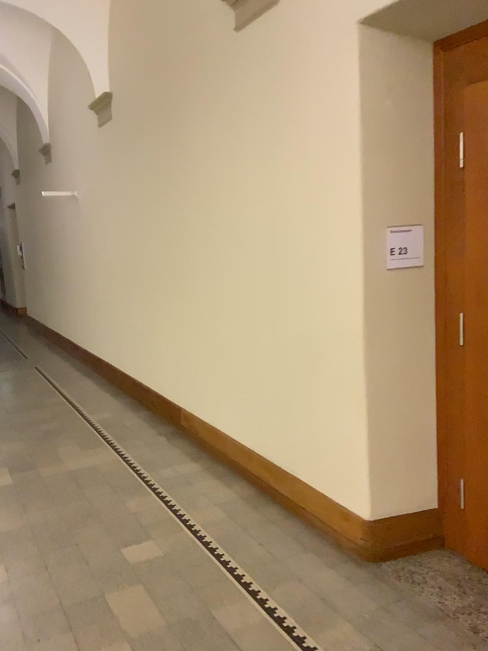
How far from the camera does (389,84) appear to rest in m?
2.96

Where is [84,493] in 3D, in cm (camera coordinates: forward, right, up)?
(422, -110, -116)

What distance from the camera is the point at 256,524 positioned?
369 centimetres

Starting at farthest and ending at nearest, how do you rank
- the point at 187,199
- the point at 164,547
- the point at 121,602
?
the point at 187,199, the point at 164,547, the point at 121,602

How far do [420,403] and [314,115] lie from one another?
5.34 feet

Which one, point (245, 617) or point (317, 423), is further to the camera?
point (317, 423)

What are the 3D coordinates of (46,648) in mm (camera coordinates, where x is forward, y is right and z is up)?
(2649, -854, -1397)

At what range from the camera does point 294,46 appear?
3.30 metres

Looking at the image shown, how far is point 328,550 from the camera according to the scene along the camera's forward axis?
334 centimetres

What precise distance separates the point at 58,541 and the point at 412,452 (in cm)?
209

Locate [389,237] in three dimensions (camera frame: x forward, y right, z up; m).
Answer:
(3.06, 0.73, 0.44)

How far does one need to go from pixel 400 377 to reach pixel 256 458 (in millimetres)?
1429

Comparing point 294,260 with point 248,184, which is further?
point 248,184

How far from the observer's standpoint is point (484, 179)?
2.80 metres

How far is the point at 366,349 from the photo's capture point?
10.1ft

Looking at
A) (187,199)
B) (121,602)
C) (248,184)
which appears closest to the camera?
(121,602)

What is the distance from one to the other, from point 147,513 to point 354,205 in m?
2.30

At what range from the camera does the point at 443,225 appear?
3.06 metres

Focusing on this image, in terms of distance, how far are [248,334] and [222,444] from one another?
999 millimetres

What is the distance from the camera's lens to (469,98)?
9.24ft

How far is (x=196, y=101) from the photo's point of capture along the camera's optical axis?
4500 mm

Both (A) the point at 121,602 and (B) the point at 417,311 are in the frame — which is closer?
(A) the point at 121,602

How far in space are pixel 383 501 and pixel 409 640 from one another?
74 cm
